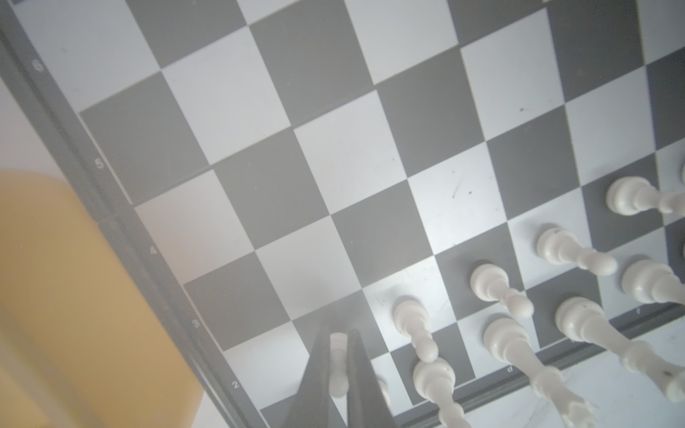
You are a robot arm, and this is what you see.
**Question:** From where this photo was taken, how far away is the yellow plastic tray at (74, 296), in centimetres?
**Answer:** 7.8 cm, roughly.

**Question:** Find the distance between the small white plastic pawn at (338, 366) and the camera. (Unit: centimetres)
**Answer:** Looks like 8.5 cm.

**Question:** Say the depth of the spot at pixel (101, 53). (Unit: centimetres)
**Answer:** About 8.7 cm.

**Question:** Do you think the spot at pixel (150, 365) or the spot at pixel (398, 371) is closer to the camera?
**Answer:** I'd say the spot at pixel (150, 365).

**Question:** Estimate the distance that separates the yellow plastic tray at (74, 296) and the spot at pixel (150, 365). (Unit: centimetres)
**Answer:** Straight line: 3.6 cm.

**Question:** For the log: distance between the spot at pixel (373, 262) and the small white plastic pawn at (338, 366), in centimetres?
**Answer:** Roughly 4.1 cm in a straight line.

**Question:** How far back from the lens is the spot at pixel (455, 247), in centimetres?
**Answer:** Maybe 10.9 cm.

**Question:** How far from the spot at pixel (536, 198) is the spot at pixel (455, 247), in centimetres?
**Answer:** It's about 4.1 cm.

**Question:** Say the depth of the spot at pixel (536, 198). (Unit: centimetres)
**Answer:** Looks like 10.7 cm.

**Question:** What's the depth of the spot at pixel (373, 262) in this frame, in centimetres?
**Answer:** It's roughly 10.8 cm from the lens.

